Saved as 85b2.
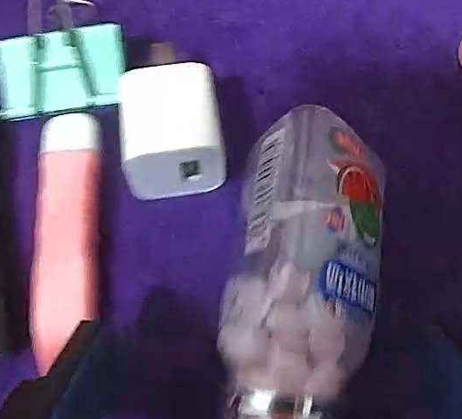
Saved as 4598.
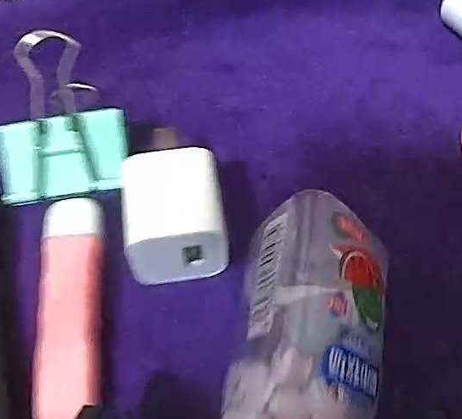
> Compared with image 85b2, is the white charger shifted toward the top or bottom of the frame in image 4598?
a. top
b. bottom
b
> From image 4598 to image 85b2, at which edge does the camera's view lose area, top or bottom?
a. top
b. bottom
a
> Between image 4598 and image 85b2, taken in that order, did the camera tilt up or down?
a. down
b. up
a
